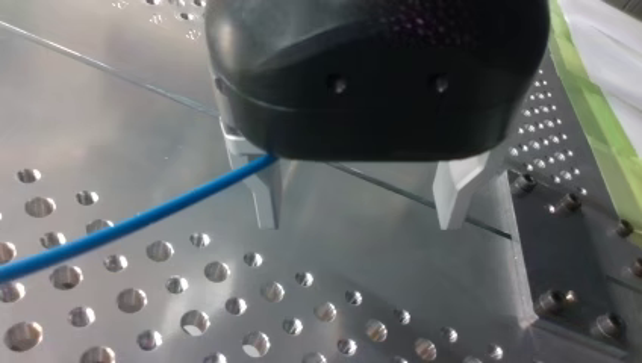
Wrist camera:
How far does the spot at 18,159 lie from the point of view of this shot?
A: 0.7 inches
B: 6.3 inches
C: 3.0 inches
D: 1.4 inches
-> B
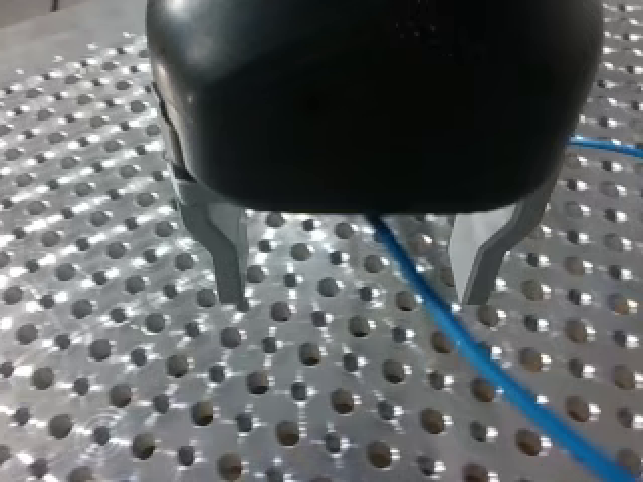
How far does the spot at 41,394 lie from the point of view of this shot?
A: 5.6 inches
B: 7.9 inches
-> B
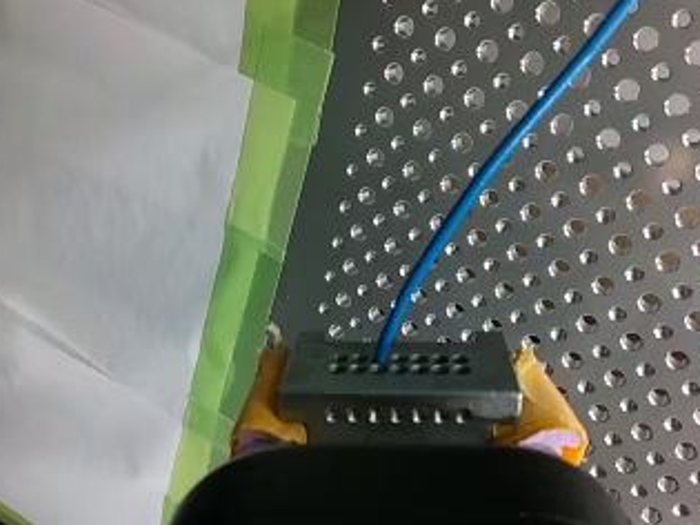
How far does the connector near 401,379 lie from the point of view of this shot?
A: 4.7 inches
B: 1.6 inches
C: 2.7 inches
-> A
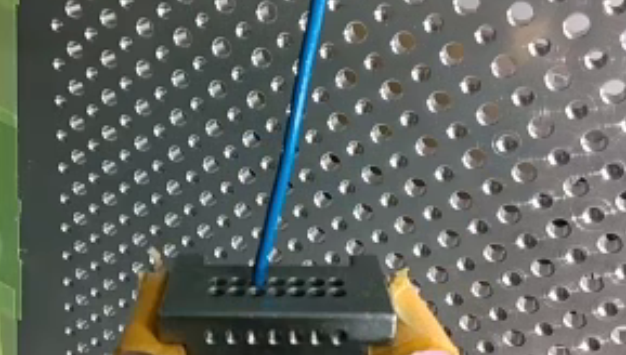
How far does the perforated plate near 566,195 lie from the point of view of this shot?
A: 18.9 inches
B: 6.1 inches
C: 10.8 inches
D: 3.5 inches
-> C
